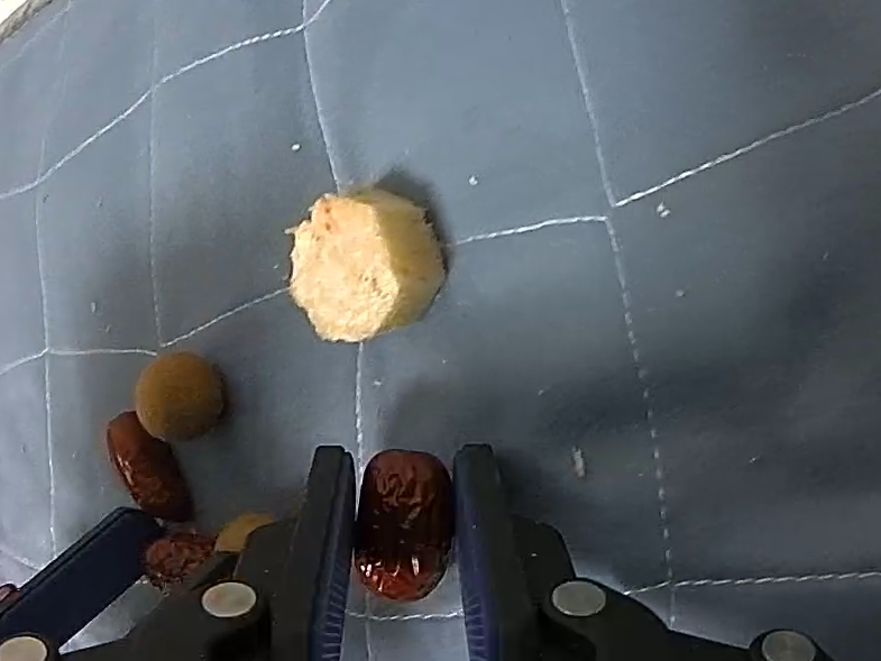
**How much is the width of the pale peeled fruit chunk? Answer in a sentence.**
A grasp on the pale peeled fruit chunk requires a jaw opening of about 3.0 centimeters.

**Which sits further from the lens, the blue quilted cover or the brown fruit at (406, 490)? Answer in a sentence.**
Of the brown fruit at (406, 490) and the blue quilted cover, the camera is farther from the brown fruit.

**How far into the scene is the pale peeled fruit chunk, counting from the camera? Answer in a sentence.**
The distance from the camera to the pale peeled fruit chunk is 12.5 centimeters.

